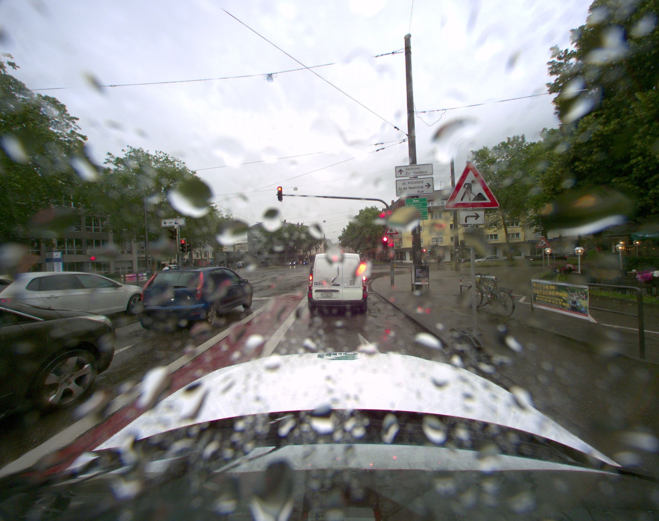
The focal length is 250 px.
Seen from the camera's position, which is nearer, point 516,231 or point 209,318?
point 209,318

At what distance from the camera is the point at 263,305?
866 cm

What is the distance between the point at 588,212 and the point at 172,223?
25286mm

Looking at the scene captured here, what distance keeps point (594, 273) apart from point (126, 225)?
46672 millimetres

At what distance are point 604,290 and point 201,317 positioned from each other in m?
16.2

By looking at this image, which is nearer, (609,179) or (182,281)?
(182,281)

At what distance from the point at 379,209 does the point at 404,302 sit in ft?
17.2

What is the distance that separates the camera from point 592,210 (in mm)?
14792

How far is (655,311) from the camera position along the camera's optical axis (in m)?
7.99

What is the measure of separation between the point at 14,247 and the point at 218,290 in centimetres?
4709

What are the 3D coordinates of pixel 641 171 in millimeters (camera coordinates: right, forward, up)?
(14481, 11627, 4054)

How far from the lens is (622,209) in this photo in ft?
45.2

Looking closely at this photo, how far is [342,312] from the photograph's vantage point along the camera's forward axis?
6.82m

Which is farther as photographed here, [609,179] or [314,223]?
[609,179]

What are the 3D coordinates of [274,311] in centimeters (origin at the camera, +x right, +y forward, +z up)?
(-177, 738, -154)

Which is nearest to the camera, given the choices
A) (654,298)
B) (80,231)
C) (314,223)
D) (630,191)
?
(314,223)

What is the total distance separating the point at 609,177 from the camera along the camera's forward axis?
43.7 feet

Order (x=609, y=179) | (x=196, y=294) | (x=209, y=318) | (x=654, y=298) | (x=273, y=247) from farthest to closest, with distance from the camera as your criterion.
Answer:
1. (x=273, y=247)
2. (x=609, y=179)
3. (x=654, y=298)
4. (x=209, y=318)
5. (x=196, y=294)

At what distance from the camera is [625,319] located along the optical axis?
7040 millimetres

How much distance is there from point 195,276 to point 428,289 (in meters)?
9.69

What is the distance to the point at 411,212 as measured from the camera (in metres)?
11.3

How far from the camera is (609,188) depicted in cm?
1347

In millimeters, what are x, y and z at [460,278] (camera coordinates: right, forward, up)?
(4439, 8652, -674)
